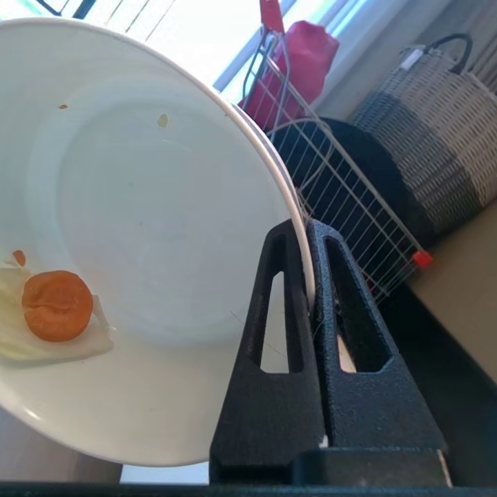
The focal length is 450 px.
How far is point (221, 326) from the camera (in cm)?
19.4
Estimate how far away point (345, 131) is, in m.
0.936
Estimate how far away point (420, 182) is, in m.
0.976
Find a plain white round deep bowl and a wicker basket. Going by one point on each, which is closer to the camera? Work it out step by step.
Plain white round deep bowl: at (71, 156), depth ≈ 17.8 cm
Wicker basket: at (446, 128), depth ≈ 96.2 cm
Depths: 17.8 < 96.2
Closer to the camera: plain white round deep bowl
